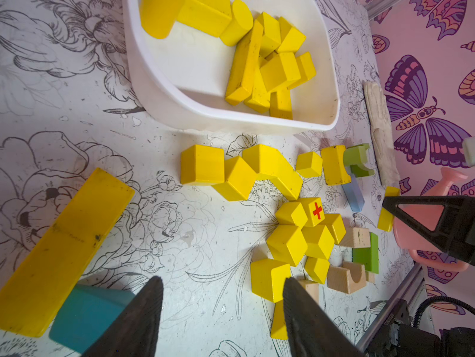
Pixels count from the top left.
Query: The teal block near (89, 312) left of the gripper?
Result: Yep.
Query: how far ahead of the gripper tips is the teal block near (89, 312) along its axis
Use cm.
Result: 1 cm.
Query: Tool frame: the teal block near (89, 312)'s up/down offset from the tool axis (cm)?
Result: Go 4 cm down.
